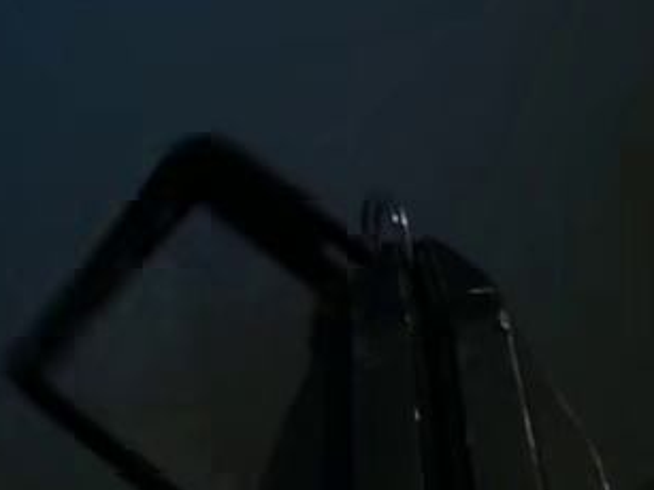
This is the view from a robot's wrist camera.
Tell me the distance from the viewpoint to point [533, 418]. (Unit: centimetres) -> Maybe 8 cm.
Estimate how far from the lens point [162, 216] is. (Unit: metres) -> The depth is 0.13 m.
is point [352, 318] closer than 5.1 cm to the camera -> nope
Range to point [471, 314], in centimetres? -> The camera is 9 cm from point [471, 314].
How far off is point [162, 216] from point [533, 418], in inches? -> About 3 in.
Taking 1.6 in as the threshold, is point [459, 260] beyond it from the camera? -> yep
